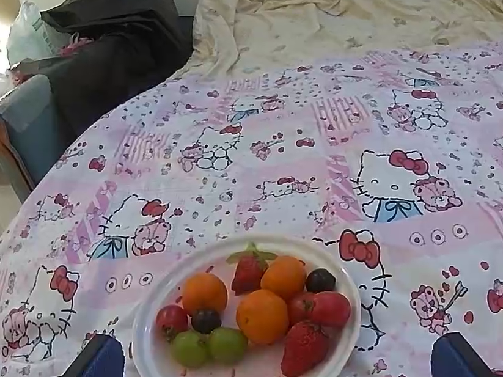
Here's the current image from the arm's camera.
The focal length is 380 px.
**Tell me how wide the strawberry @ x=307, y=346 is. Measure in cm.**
3.3 centimeters

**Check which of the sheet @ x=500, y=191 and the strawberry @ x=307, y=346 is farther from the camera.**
the sheet

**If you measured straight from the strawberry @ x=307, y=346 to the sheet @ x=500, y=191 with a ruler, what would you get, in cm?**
26.9 centimeters

